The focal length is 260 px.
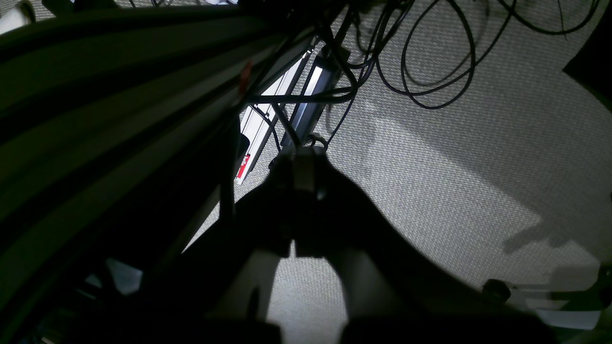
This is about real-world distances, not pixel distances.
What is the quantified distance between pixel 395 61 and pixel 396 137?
176mm

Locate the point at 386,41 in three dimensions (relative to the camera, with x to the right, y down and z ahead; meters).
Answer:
(0.164, -0.271, 0.541)

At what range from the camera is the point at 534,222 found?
2.292 ft

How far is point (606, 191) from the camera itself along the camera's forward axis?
61.9 cm

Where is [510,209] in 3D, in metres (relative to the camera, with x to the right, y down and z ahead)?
(0.541, 0.099, 0.691)

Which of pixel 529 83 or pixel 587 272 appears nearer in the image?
pixel 529 83

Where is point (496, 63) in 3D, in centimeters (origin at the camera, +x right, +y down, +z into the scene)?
(38.2, -22.0, 52.4)

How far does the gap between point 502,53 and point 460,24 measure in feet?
0.343

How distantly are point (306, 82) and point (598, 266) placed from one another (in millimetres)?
978

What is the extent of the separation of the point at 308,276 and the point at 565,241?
2.557 ft

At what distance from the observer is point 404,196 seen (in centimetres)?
72.5

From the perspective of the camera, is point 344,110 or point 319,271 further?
point 319,271

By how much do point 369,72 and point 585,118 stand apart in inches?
18.32

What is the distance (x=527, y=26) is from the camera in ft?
1.594

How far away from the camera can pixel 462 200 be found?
70.2 centimetres

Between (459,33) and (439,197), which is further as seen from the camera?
(439,197)

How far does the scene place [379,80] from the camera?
1.909 ft

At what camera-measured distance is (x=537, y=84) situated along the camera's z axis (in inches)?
20.88

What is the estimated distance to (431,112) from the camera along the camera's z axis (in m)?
0.596

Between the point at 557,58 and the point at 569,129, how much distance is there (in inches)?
6.54

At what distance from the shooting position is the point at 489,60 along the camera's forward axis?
525mm
